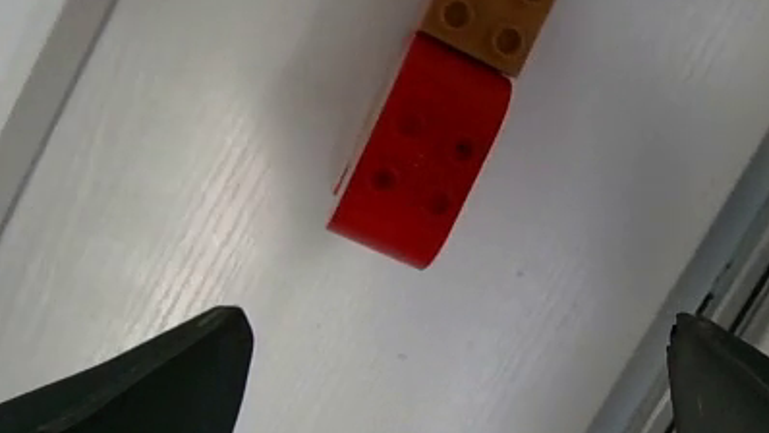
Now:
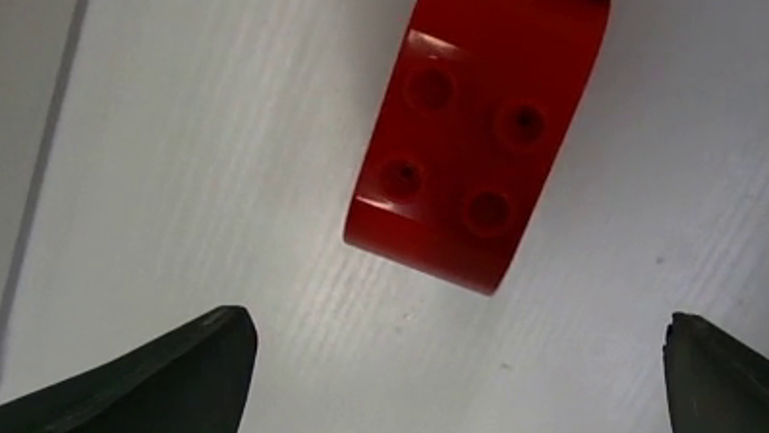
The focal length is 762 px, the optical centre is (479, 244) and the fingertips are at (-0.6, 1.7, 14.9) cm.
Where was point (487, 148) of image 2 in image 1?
[440, 163]
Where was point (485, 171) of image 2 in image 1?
[438, 177]
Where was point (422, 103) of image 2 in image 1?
[401, 132]
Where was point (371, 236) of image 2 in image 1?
[352, 223]
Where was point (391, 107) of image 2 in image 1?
[380, 133]
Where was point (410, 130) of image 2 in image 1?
[392, 149]
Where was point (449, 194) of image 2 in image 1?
[414, 190]
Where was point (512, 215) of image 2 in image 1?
[451, 208]
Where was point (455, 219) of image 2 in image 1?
[416, 207]
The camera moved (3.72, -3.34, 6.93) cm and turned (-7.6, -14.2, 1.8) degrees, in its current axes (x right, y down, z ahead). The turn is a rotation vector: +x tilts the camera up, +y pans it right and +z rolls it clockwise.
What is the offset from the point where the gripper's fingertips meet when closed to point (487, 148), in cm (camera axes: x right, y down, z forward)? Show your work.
Same point in image 1: (440, 163)
Lens distortion: small
Corrected for the turn = (440, 163) rotated by (7.6, 14.2, -1.8) degrees = (628, 54)
Disparity in x = 628 - 487 = 141 px
Pixels from centre = 628 - 479 = 149 px
Depth = (focal length * move right - pixels from centre * move ahead) / disparity = (762 * 3.72 - 149 * 6.93) / 141 = (2834.64 - 1032.57) / 141 = 1802.07 / 141 = 12.8 cm
Right of the camera = (x - centre x) * depth / focal length = (487 - 479) * 12.8 / 762 = 0.1 cm
Down from the camera = (y - centre y) * depth / focal length = (148 - 244) * 12.8 / 762 = -1.6 cm
Offset = (right, down, depth) - fingertips = (0.1, -1.6, 12.8) - (-0.6, 1.7, 14.9) = (0.7, -3.3, -2.1) cm
Between the fingers? no
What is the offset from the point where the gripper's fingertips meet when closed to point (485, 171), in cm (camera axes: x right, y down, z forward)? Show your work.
Same point in image 1: (438, 177)
Lens distortion: small
Corrected for the turn = (438, 177) rotated by (7.6, 14.2, -1.8) degrees = (626, 69)
Disparity in x = 626 - 485 = 141 px
Pixels from centre = 626 - 479 = 147 px
Depth = (focal length * move right - pixels from centre * move ahead) / disparity = (762 * 3.72 - 147 * 6.93) / 141 = (2834.64 - 1018.71) / 141 = 1815.93 / 141 = 12.9 cm
Right of the camera = (x - centre x) * depth / focal length = (485 - 479) * 12.9 / 762 = 0.1 cm
Down from the camera = (y - centre y) * depth / focal length = (171 - 244) * 12.9 / 762 = -1.2 cm
Offset = (right, down, depth) - fingertips = (0.1, -1.2, 12.9) - (-0.6, 1.7, 14.9) = (0.7, -2.9, -2.0) cm
Between the fingers? no
